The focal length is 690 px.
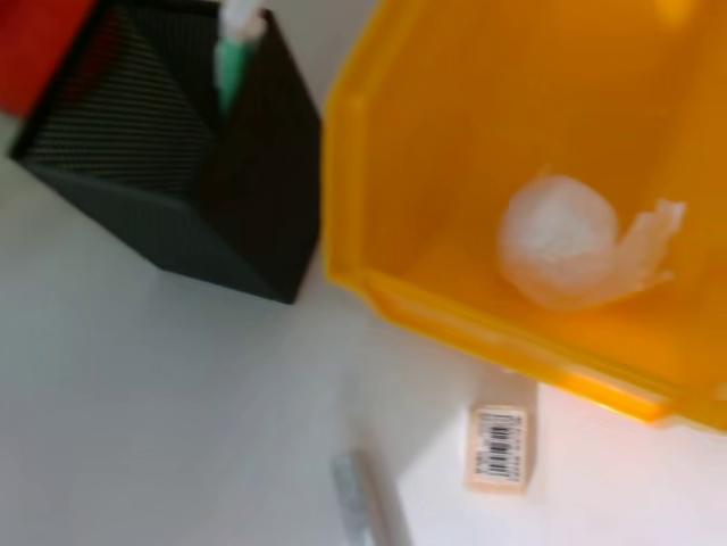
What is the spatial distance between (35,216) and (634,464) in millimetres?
304

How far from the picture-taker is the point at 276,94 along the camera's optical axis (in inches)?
9.58

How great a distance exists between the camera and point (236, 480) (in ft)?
0.933

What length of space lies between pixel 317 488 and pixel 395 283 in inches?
3.77

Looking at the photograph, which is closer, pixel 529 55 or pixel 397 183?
pixel 397 183

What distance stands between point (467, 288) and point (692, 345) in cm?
8.9

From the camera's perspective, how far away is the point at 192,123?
305 millimetres

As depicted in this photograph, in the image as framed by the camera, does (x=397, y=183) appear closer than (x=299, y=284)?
Yes

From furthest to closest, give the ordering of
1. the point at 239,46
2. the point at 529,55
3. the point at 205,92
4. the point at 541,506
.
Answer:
1. the point at 529,55
2. the point at 205,92
3. the point at 541,506
4. the point at 239,46

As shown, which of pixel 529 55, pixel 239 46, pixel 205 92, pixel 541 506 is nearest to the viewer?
pixel 239 46

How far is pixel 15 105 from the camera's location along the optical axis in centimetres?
35.9

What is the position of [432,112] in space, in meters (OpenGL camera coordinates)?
(0.022, 0.059, -0.252)

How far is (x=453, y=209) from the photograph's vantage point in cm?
30.8

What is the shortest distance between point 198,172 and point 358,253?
0.195ft

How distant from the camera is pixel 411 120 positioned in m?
0.236

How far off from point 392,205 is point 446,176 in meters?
0.054

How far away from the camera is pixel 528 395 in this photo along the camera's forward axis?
0.274 meters

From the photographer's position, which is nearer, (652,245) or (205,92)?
(652,245)

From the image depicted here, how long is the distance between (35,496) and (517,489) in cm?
20.4

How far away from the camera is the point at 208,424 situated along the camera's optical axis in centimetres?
29.6

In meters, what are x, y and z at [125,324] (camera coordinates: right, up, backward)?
(-0.114, -0.023, -0.322)

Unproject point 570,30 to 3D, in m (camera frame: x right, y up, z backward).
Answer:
(0.095, 0.116, -0.330)

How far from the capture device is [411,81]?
0.225 metres
